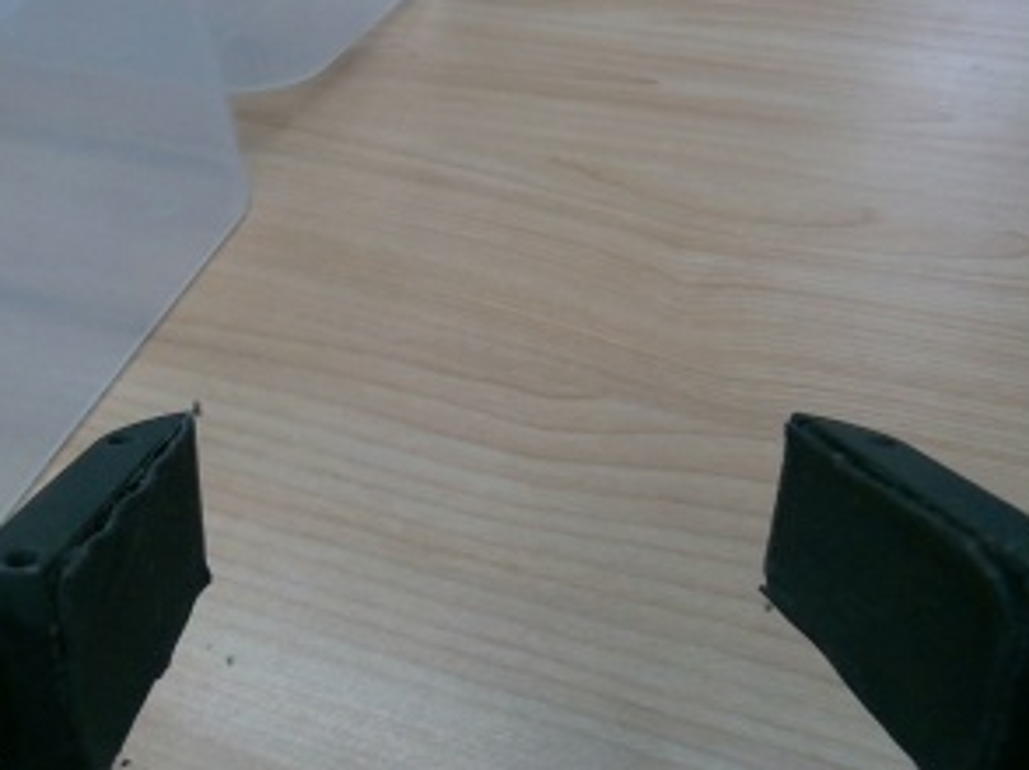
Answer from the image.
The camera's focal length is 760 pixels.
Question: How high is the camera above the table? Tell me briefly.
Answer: It's 0.146 m up.

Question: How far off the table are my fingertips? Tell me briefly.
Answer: The tips are 0.052 m up.

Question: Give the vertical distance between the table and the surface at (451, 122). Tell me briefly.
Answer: Its height is 0.000 m.

